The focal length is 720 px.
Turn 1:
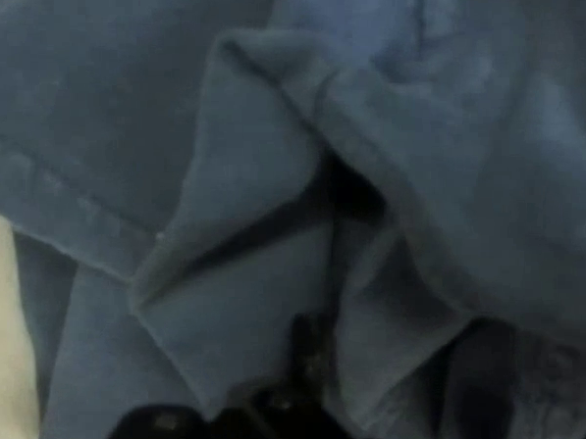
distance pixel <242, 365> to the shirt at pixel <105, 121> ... 6cm.
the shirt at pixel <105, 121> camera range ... 15cm.
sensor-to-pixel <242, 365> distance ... 15cm.
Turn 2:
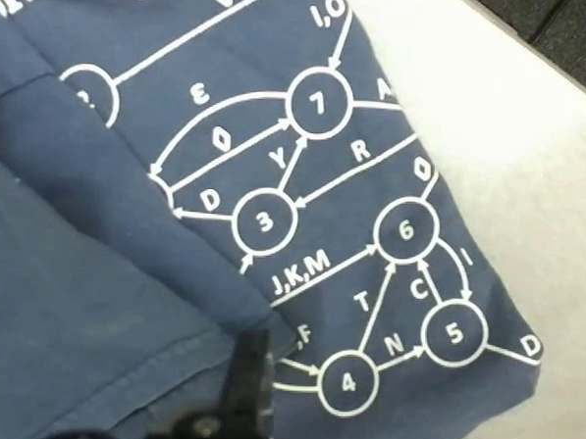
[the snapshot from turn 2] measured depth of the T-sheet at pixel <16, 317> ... 31cm.
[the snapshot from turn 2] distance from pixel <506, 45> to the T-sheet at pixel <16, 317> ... 23cm.
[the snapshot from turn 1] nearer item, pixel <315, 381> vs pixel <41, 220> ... Pixel <315, 381>.
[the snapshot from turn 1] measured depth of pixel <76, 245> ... 16cm.
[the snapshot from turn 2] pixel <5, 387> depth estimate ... 31cm.
